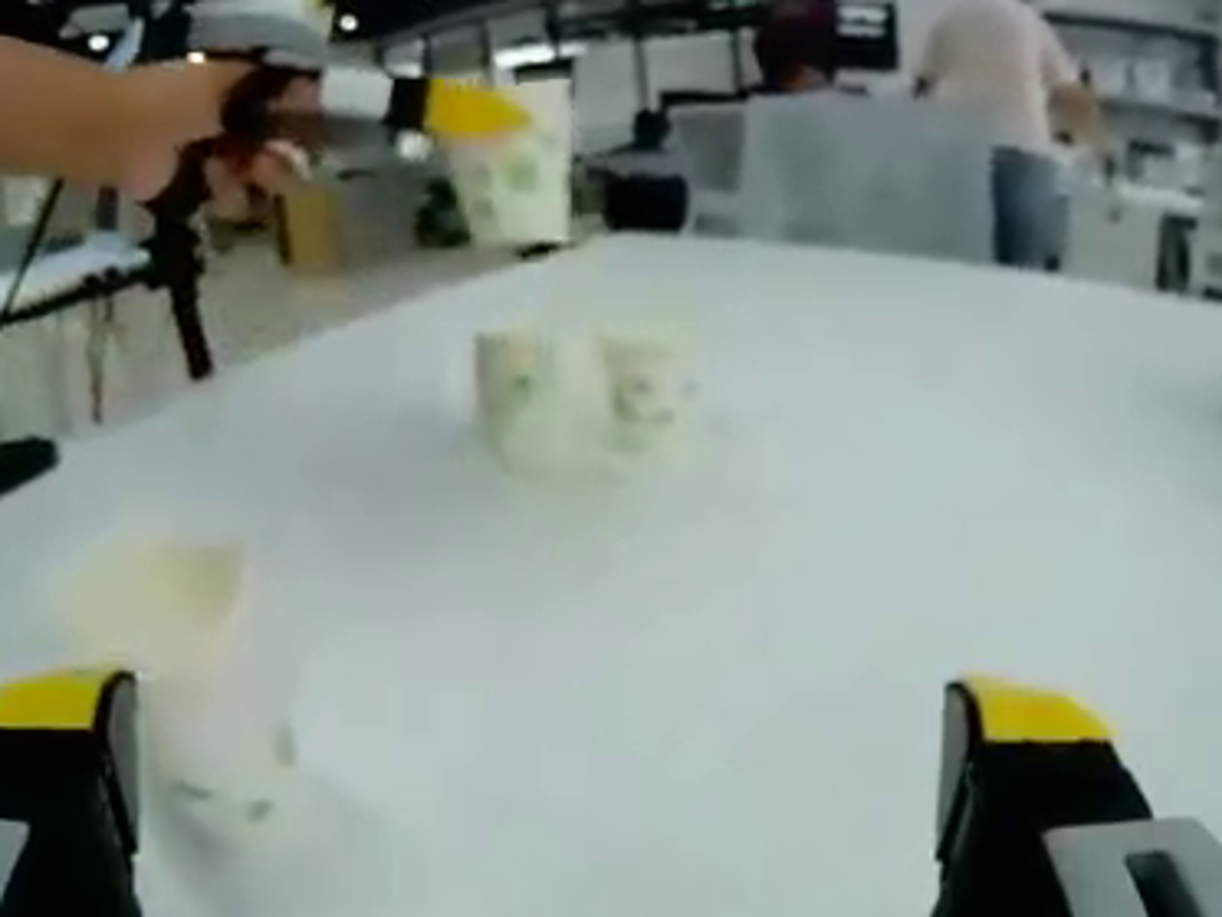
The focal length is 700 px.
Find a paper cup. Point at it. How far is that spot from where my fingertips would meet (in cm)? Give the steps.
Where the fingertips would meet: pixel (585, 662), depth ≈ 12.8 cm
Paper cup: pixel (514, 179), depth ≈ 34.0 cm
Ahead = object depth - fingertip depth = 34.0 - 12.8 = 21.2 cm
Right of the fingertips ≈ -1.8 cm
Down from the fingertips ≈ -15.5 cm
Distance = √(ahead² + right² + down²) = √(21.2² + (-1.8)² + (-15.5)²) = 26.3 cm
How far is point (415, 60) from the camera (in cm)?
570.1
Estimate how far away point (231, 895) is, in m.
0.172
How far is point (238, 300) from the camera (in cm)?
499.6
